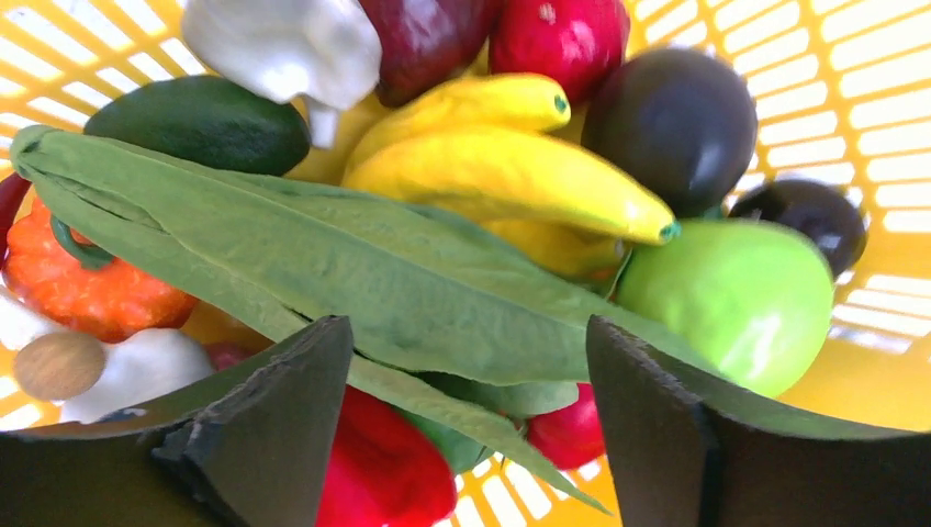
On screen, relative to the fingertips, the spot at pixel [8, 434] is lower.
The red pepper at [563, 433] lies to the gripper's right.
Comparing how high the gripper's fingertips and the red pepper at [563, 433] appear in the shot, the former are higher.
